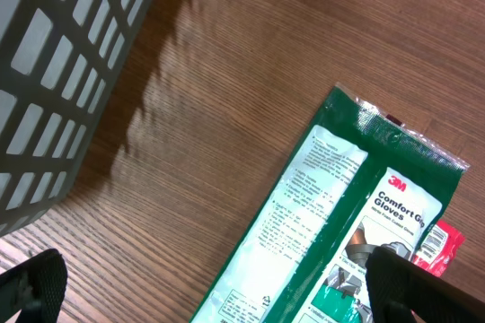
gripper advance to level with the red snack packet:
0.118 m
the red snack packet L/R:
right
